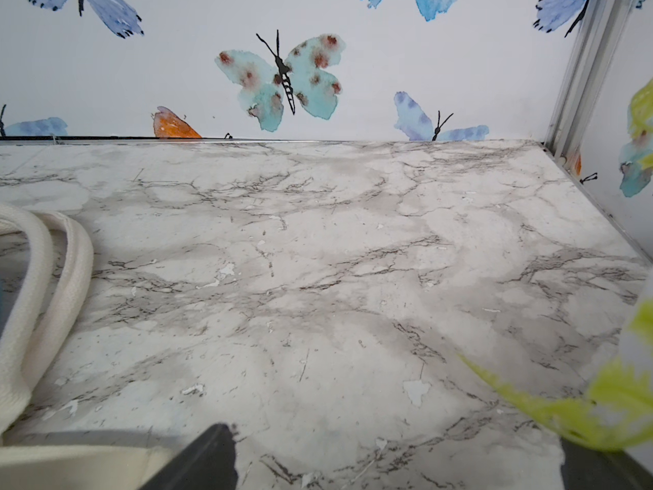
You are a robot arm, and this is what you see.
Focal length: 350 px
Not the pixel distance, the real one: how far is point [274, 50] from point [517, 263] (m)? About 0.346 m.
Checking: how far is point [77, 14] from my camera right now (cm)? The camera is 42.2 cm from point [77, 14].
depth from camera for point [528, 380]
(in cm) About 18.9 cm from the camera.
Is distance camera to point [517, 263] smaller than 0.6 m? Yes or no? Yes
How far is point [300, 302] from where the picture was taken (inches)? It's about 9.9 in away.
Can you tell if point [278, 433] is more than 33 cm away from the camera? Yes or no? No
